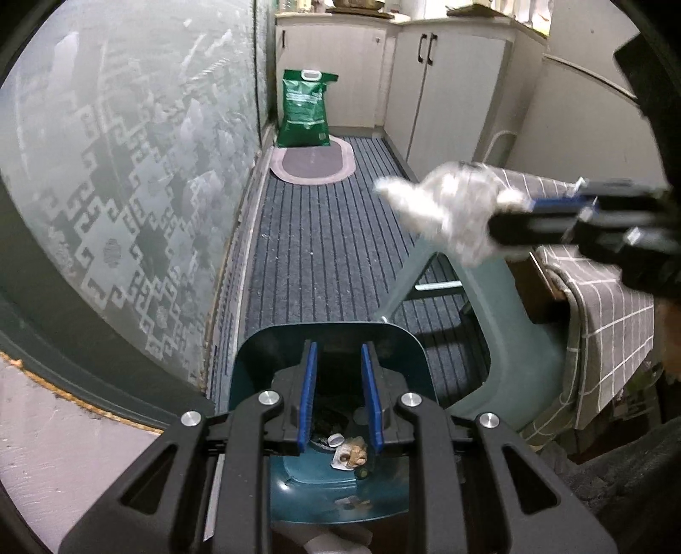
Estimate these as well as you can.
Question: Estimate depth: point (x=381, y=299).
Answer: The depth of point (x=381, y=299) is 67.3 centimetres.

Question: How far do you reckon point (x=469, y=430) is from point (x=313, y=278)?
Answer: As the crow flies, point (x=469, y=430) to point (x=313, y=278) is 64.5 centimetres.

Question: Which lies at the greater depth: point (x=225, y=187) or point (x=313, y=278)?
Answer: Between point (x=225, y=187) and point (x=313, y=278), the one lying at greater depth is point (x=313, y=278).

